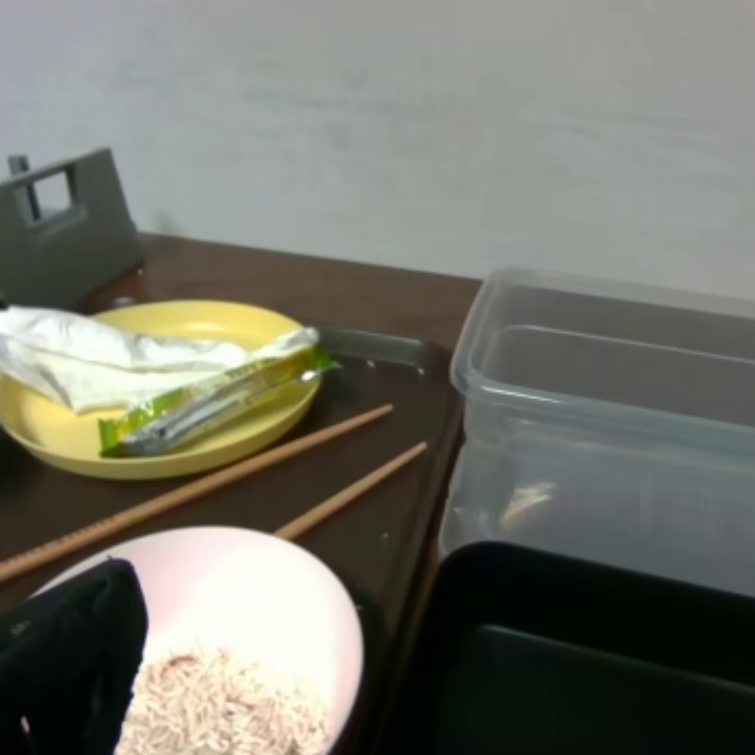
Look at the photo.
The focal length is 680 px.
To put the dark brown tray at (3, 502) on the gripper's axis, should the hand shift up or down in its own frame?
It's down in the gripper's frame.
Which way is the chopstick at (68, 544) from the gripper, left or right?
Left, as far as I can tell.
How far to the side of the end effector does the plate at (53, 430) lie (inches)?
9in left, approximately.
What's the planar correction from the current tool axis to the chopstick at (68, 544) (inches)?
To line the gripper up with the chopstick at (68, 544) in its own frame, it should move 7in left and 5in down.
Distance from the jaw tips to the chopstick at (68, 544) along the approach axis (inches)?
7in in the pointing direction.
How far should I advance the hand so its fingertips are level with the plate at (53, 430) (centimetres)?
Close to 26cm.
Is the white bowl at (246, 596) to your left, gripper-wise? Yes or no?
Yes
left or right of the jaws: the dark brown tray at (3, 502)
Left.
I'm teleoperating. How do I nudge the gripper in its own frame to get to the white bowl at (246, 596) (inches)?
The gripper should go 3in left, 4in down and 5in forward.
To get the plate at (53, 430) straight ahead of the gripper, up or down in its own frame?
To aim directly at the plate at (53, 430), the end effector must shift, in its own frame, down.
